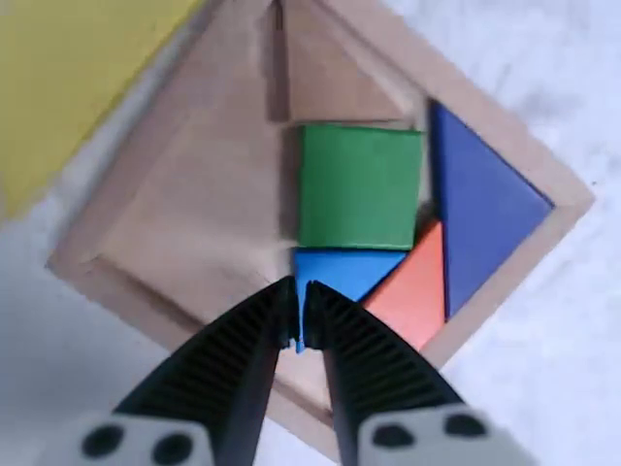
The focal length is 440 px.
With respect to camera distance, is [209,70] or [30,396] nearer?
[209,70]

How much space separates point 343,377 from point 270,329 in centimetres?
2.5

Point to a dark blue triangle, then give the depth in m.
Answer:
[480,204], 0.131 m

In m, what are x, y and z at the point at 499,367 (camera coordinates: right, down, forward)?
(0.063, 0.047, 0.154)

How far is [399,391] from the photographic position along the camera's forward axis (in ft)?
0.28

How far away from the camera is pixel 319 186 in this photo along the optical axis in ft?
0.42

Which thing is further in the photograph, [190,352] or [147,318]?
[147,318]

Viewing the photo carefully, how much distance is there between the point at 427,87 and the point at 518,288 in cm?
7.4

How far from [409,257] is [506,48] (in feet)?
0.22

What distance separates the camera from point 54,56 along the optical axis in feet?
0.41

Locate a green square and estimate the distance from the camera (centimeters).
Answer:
(359, 183), 12.8 centimeters

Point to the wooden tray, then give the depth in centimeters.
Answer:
[194, 234], 13.9 centimeters

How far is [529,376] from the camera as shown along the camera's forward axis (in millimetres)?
155

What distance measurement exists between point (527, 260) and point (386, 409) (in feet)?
0.26

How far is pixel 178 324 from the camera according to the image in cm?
14.5

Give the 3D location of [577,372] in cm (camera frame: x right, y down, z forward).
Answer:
(9.1, 4.9, 15.6)

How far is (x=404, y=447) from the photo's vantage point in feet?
0.24

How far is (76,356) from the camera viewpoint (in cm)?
14.9

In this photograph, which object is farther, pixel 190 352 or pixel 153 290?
pixel 153 290

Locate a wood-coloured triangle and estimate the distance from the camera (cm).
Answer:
(329, 79), 12.8 cm

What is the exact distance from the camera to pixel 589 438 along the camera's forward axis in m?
0.16
